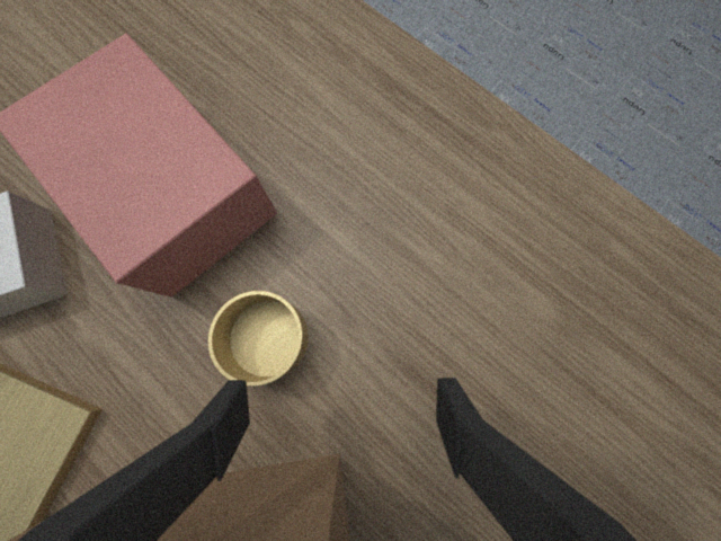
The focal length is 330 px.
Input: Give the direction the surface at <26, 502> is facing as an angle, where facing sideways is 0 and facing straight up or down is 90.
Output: 90°
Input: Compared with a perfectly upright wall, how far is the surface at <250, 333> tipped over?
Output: 90°
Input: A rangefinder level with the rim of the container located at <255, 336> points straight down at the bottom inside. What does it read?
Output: 28 mm
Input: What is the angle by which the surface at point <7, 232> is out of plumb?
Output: 90°
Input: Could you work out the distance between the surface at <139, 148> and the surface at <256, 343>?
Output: 130 mm
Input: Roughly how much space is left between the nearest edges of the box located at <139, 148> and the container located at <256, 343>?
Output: 38 mm
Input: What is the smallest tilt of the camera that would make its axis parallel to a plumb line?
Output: 13°
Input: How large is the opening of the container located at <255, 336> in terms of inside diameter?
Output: 48 mm
